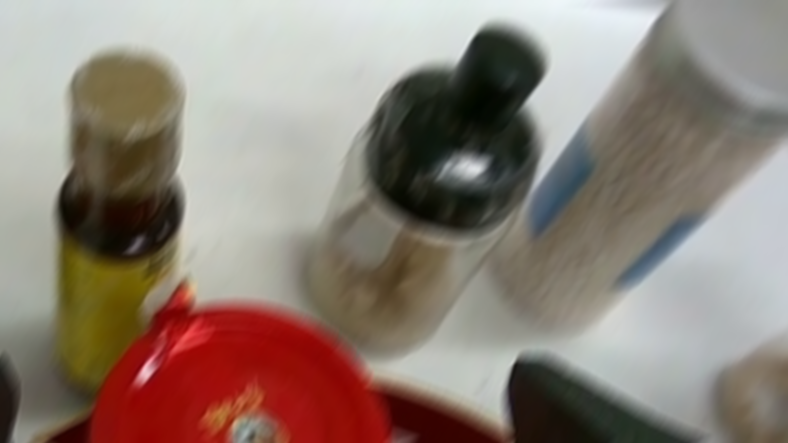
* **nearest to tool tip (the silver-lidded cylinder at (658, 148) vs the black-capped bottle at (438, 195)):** black-capped bottle
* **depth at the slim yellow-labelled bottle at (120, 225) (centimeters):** 24
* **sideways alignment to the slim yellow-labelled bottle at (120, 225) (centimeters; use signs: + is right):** -4
